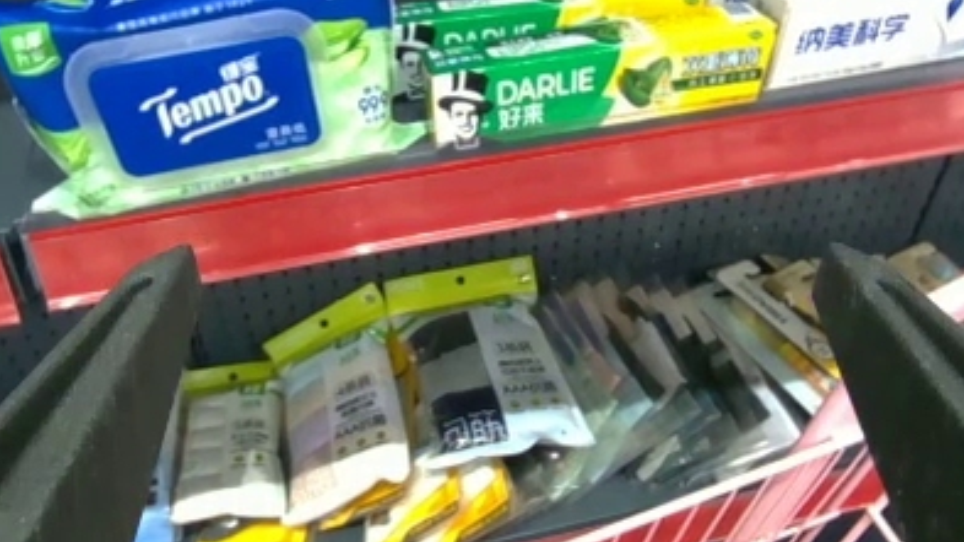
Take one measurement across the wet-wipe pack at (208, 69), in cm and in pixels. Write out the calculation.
Physical size: about 17.2 cm
Opposite edges: (21, 106), (390, 34)
Apparent size = sqrt((390 - 21)^2 + (106 - 34)^2) = 376 px
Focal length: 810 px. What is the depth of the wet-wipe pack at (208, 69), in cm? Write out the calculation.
Depth = focal length * physical size / apparent size = 810 * 17.2 / 376 = 37.1 cm
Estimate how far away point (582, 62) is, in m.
0.432
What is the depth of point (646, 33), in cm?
44.6
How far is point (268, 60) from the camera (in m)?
0.381
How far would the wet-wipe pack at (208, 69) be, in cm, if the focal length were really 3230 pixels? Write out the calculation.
Depth = focal length * physical size / apparent size = 3230 * 17.2 / 376 = 147.8 cm
